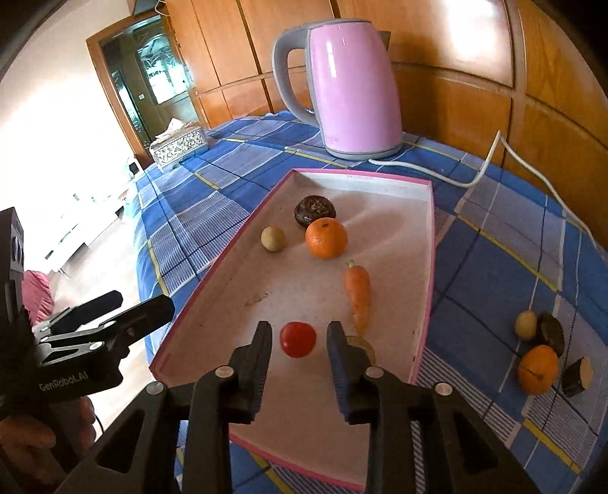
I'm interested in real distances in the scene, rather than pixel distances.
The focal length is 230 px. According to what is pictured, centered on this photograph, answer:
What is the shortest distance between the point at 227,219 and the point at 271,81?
24.40 inches

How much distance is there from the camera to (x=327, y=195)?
11.37 inches

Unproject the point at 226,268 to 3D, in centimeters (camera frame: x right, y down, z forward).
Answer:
(-7.2, 0.3, 22.4)

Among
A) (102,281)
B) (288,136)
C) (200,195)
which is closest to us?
(200,195)

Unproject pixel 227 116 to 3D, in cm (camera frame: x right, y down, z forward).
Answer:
(-35.6, -74.3, 95.1)

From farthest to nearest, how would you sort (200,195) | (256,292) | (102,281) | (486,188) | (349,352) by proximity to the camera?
(102,281) → (200,195) → (486,188) → (256,292) → (349,352)

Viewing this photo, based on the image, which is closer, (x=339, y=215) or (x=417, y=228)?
(x=417, y=228)

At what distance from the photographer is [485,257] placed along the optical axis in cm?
18.7

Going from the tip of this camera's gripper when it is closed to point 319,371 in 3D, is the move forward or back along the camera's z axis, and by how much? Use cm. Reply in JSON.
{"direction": "forward", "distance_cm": 2.8}

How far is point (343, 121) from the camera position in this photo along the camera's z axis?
0.300 meters

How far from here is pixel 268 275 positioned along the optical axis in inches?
8.84

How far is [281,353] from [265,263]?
97 mm

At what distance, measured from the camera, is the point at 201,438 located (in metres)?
0.046

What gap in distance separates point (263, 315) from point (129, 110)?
421.6 cm

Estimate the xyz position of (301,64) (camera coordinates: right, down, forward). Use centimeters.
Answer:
(0.6, -56.0, 47.2)

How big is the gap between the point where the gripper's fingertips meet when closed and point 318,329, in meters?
0.053

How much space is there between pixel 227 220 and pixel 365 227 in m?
0.183

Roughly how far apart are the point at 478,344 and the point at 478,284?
0.198 ft

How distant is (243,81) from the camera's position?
0.677 m

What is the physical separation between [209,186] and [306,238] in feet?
0.946

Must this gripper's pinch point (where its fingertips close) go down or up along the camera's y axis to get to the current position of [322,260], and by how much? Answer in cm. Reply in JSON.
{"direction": "up", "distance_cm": 4.1}

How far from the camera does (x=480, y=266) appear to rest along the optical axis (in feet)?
0.598

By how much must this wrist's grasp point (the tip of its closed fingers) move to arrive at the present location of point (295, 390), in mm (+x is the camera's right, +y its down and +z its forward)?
(-4, 53, 22)

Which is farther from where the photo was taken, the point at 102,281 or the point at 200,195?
the point at 102,281

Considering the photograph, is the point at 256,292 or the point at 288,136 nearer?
the point at 256,292

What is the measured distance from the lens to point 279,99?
64.0cm

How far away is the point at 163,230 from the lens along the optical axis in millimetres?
338
